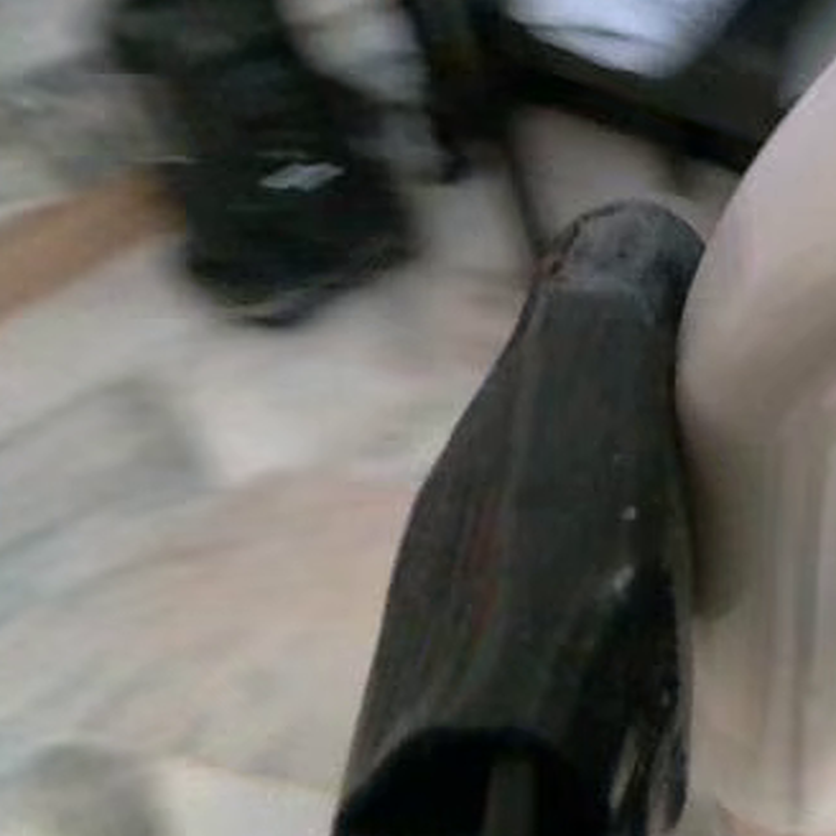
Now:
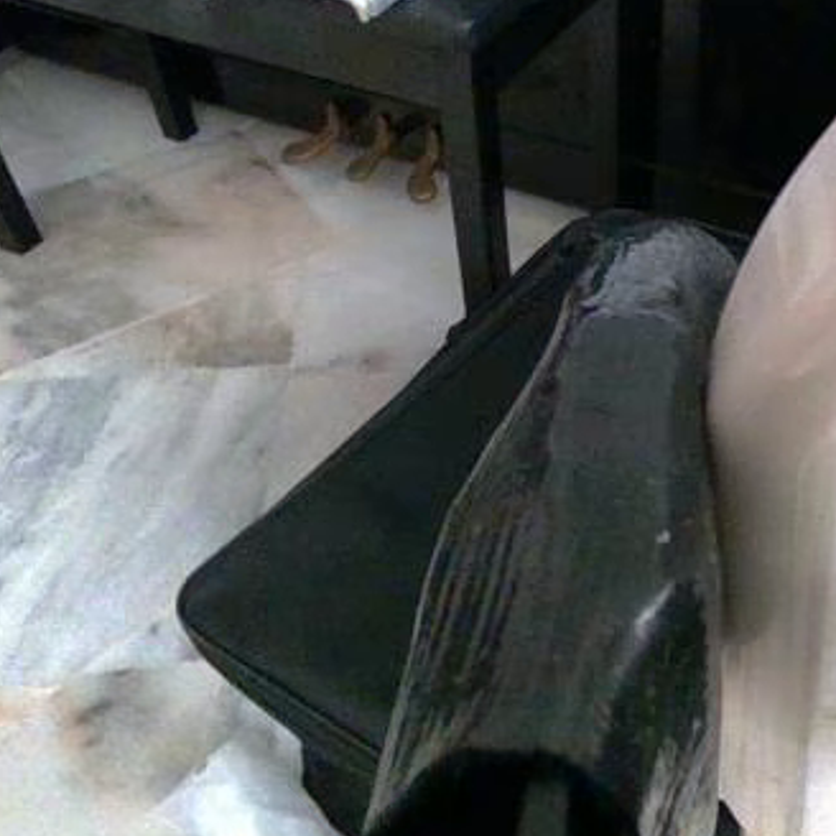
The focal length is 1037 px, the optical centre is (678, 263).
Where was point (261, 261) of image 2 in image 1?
hidden
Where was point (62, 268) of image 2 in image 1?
hidden
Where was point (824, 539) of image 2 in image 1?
moved
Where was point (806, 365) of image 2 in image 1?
moved
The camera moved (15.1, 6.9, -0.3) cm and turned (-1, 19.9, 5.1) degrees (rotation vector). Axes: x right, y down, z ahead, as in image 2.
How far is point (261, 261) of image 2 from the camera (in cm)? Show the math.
Same point in image 1: hidden, so can't triangulate
Depth by eye: about 117.9 cm
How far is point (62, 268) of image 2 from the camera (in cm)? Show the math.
Same point in image 1: hidden, so can't triangulate
Depth by eye: about 115.9 cm
